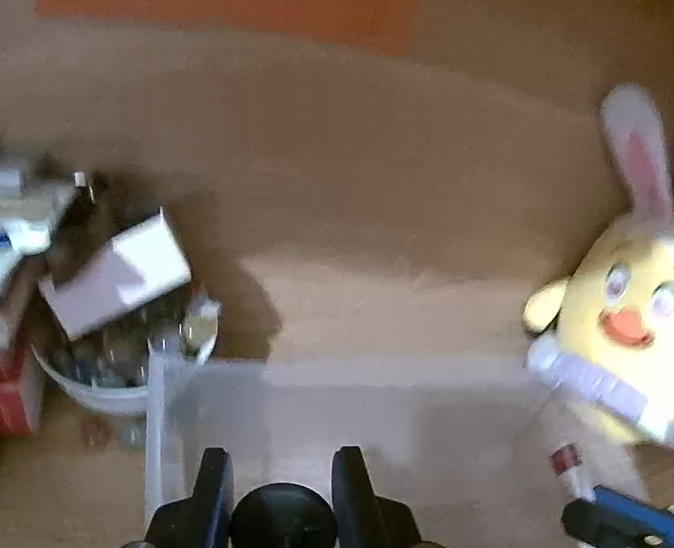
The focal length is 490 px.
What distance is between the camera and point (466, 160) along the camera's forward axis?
0.33m

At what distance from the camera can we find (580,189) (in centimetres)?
36.5

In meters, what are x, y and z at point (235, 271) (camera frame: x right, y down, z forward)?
(-0.068, -0.002, 0.324)

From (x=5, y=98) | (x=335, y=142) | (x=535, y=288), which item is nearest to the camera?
(x=5, y=98)

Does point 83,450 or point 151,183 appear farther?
point 151,183

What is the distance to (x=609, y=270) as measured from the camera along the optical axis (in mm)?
338

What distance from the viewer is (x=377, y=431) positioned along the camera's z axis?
0.27 meters

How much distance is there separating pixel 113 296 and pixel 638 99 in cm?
37.9

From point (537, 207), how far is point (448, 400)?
18.5cm

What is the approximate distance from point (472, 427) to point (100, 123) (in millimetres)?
293

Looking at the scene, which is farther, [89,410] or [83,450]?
[89,410]

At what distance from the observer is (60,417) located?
0.25m

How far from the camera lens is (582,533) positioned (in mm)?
176

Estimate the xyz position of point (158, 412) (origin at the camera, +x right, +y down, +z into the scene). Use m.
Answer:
(-0.073, 0.056, 0.184)

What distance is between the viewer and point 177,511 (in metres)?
0.09

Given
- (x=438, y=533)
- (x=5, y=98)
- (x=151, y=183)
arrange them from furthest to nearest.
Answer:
(x=151, y=183)
(x=438, y=533)
(x=5, y=98)

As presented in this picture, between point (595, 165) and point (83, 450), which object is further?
point (595, 165)

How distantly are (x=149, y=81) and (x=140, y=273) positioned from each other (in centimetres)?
10.8

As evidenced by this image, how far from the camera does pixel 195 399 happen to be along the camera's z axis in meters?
0.22

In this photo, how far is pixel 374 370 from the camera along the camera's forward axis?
0.807 feet

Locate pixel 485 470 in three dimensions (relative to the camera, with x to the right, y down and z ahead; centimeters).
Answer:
(10.3, 12.9, 29.9)

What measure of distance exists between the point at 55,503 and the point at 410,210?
0.29 meters

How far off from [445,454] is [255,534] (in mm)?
237
